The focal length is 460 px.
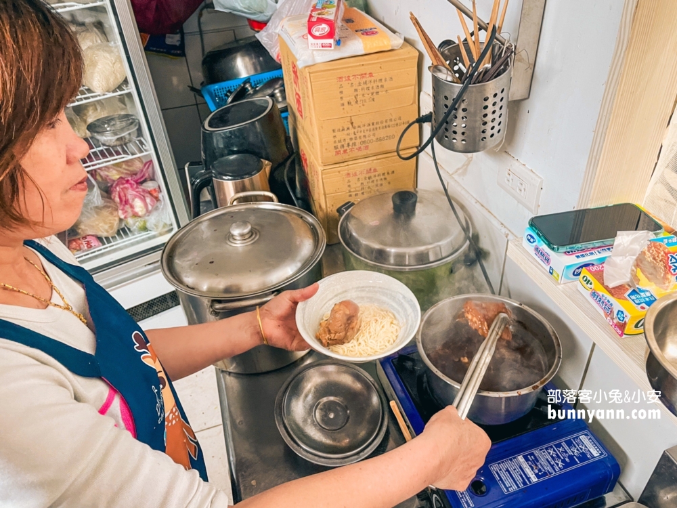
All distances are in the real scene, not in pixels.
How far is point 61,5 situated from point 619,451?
7.13 ft

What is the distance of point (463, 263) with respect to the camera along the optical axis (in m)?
1.16

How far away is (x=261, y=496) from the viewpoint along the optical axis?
628 mm

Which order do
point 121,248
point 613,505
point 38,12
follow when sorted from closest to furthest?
point 38,12 → point 613,505 → point 121,248

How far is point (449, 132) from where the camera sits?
0.92 metres

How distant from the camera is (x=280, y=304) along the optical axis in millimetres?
1028

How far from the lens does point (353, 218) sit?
1211mm

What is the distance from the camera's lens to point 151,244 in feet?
7.67

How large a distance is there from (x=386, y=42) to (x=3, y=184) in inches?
40.8

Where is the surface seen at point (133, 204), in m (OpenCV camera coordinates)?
(-0.99, -0.24, 2.25)

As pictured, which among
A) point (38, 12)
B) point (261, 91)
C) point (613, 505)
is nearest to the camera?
point (38, 12)

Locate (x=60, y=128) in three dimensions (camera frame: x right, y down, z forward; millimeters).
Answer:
(-352, -159, 588)

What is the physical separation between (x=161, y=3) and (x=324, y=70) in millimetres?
1336

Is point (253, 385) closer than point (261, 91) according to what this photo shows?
Yes

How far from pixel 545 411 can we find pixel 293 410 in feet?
1.66

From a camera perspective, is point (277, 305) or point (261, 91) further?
point (261, 91)

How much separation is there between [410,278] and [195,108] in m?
2.02

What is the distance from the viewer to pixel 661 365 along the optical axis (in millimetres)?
538

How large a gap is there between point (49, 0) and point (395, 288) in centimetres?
177

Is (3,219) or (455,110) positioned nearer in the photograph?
(3,219)

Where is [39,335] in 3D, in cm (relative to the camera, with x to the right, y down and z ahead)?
(-39, 11, 60)

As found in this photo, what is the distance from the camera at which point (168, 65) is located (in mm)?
2482

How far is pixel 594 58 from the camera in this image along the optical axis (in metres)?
0.72
